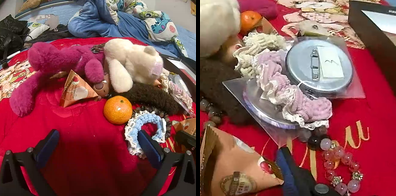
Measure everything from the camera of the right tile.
> Is the triangular snack packet located at column 238, row 172 at less than 0.04 m from the camera?
No.
> Distance from camera to the surface at column 235, row 59: does it exceed 0.08 m?
Yes.
> Which would the camera see as farther away: the surface at column 366, row 68 or the surface at column 268, row 16?
The surface at column 268, row 16.
> Estimate the camera's range to the surface at column 219, row 67.
About 0.147 m.
> What depth does the camera see the surface at column 360, row 164 at?
About 0.124 m.
> Distance of the surface at column 377, row 149 from the lens?
About 0.135 m.
> distance camera the surface at column 264, row 180
About 0.099 m.
